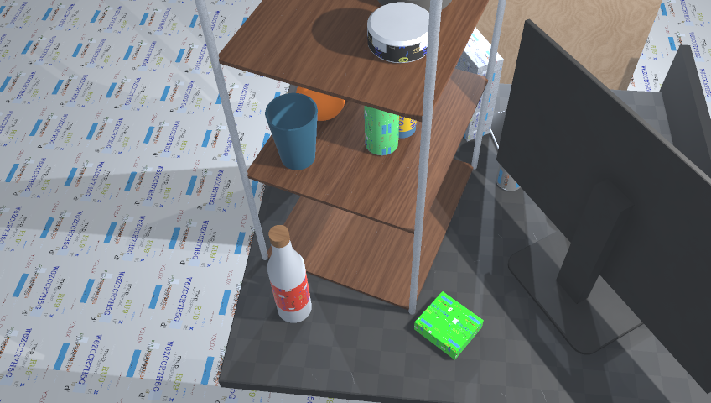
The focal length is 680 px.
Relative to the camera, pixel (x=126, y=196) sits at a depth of 213.9 cm.
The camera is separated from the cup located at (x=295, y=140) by 99.5 cm.
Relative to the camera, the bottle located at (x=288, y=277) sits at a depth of 105.6 cm.
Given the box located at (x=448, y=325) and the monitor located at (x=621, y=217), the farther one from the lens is the box.
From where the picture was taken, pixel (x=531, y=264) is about 121.6 cm away.
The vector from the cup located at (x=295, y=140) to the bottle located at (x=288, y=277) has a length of 21.7 cm.
